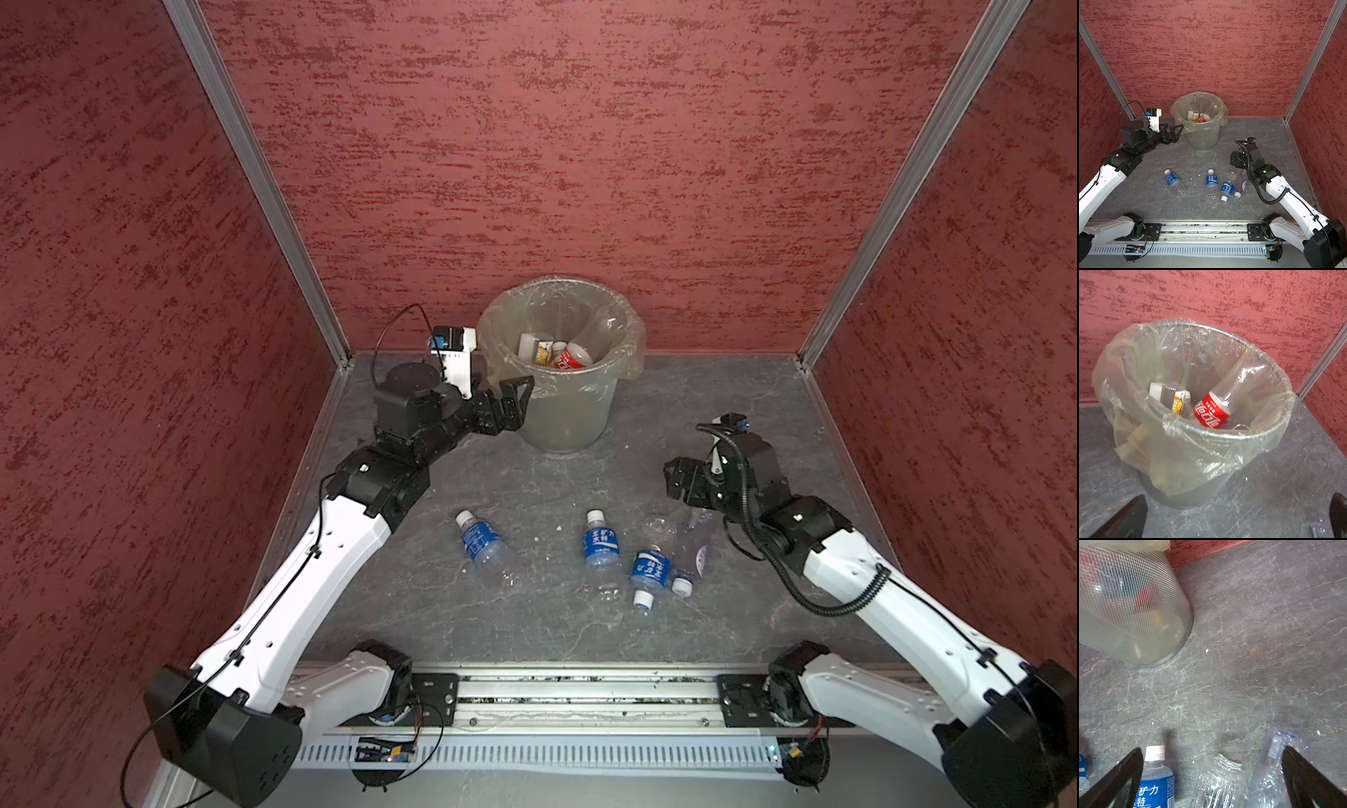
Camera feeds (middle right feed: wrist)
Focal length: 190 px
How far in front of the end effector tip, along its axis, is the red-labelled bottle near (1213, 412)? -> Roughly 24.1 centimetres.
how far left-right is the red-labelled bottle near (1213, 412) relative to the hand -> Left by 4.3 centimetres.
